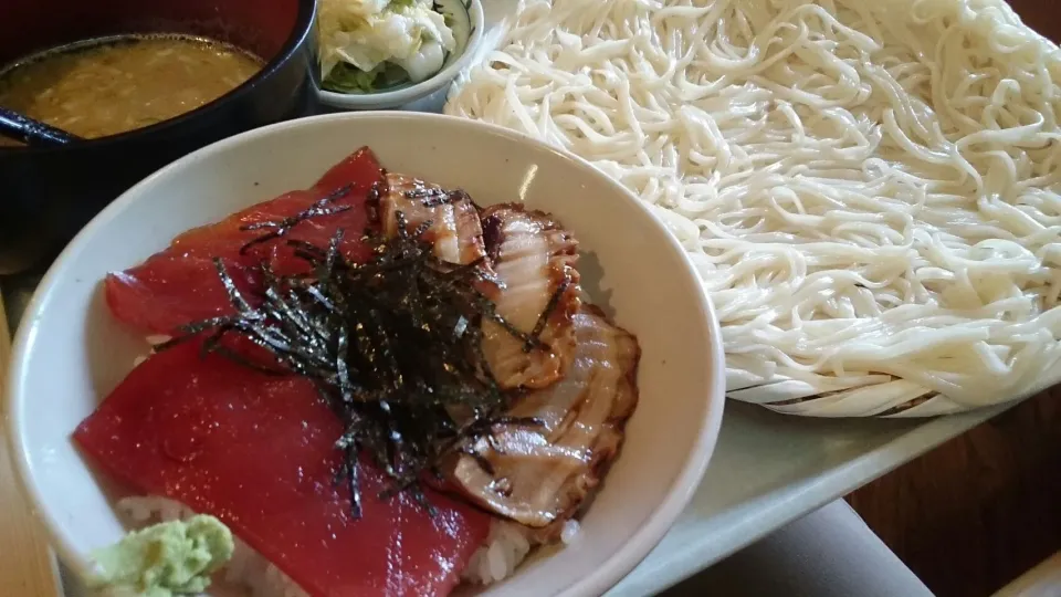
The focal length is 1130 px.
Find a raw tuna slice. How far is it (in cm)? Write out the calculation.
Position in the image: (197, 249)
Opposite edges: (115, 315), (382, 176)
Span in pixels = √((382 - 115)² + (315 - 176)²) = 301 px
Real span ≈ 5.5 cm
Depth = focal length × real span / span in pixels = 1130 × 5.5 / 301 = 20.6 cm
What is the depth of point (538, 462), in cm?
18.6
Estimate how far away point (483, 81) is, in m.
0.280
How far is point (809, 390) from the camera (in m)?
0.222
